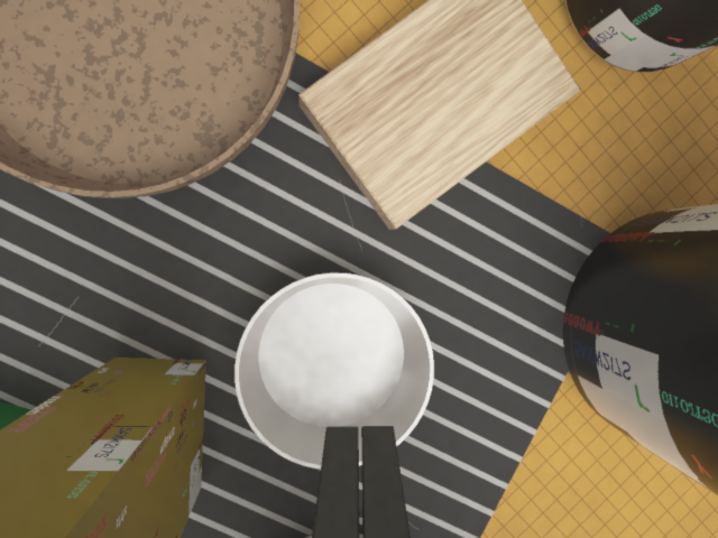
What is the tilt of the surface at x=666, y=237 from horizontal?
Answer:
89 deg.
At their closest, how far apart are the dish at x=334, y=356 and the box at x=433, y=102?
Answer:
2.3 cm.
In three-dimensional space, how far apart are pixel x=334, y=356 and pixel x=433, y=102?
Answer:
11.1 cm.
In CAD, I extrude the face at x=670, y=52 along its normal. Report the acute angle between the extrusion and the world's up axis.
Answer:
90 deg.
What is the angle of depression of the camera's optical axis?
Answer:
83 deg.
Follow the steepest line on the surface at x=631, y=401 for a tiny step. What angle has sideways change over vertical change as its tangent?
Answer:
1 deg.
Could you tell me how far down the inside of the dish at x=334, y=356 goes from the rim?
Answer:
2.7 cm.
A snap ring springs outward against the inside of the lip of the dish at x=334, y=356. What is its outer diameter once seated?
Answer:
7.1 cm.
